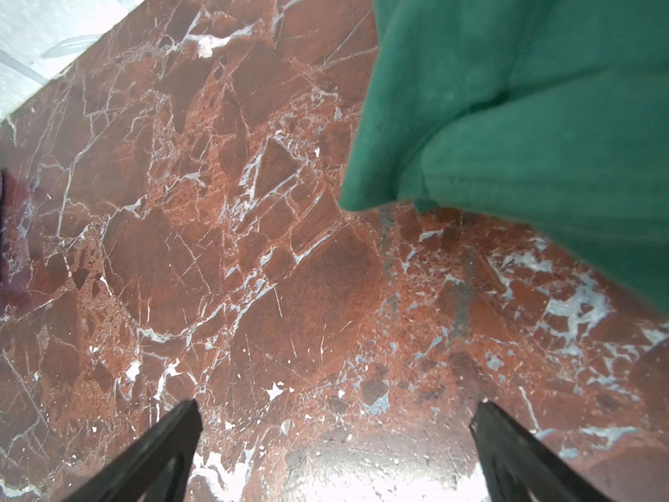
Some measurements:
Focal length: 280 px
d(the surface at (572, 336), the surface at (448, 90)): 13.7 cm
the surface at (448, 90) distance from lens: 7.7 cm
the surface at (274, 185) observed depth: 22.3 cm
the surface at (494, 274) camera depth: 15.8 cm
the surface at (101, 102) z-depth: 32.8 cm
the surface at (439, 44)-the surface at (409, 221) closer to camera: The surface at (439, 44)
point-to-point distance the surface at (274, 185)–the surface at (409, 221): 10.9 cm
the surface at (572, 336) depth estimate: 14.2 cm
